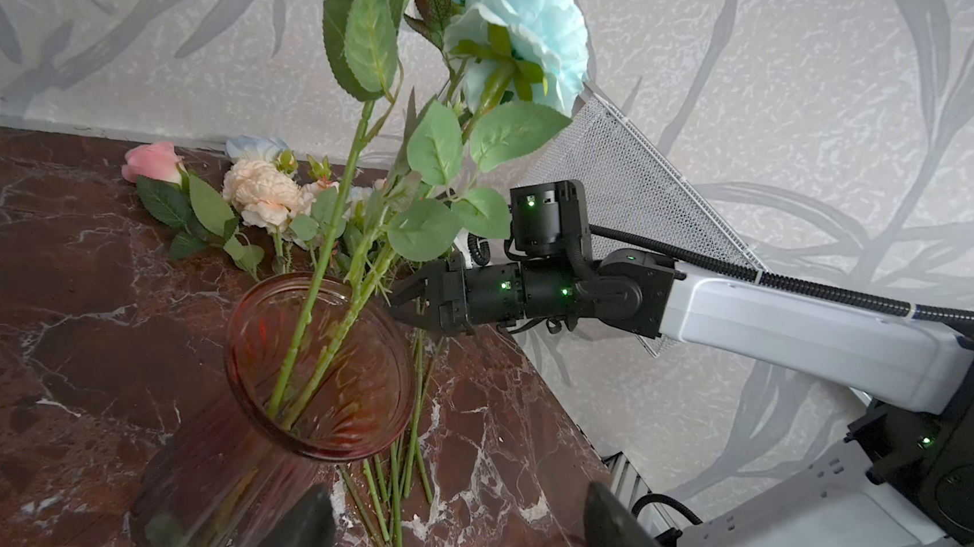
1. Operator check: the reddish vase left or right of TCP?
That's left.
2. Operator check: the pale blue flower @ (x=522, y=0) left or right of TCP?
That's right.
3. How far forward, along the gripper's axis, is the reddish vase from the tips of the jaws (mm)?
About 82 millimeters along the axis.
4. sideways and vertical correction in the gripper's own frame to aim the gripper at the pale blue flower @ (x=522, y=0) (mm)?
It's 30 millimeters right and 116 millimeters up.
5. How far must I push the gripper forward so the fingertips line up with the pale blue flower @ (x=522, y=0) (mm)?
148 millimeters in the pointing direction.
